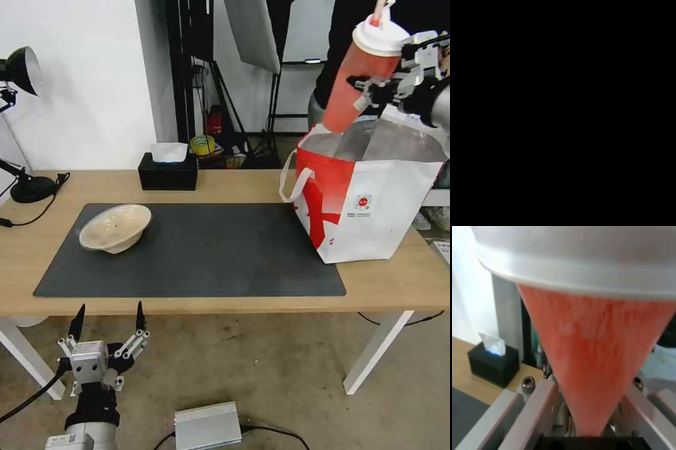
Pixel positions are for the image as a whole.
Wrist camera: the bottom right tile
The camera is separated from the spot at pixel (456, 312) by 846 millimetres.
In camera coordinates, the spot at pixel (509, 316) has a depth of 847 millimetres.
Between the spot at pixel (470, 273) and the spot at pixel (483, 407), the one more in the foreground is the spot at pixel (483, 407).
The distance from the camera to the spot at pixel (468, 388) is 661 millimetres.
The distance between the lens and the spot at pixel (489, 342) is 667 millimetres.
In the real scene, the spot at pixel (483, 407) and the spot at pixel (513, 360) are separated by 188 millimetres, point to point.
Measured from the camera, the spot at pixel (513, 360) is 692 millimetres away.
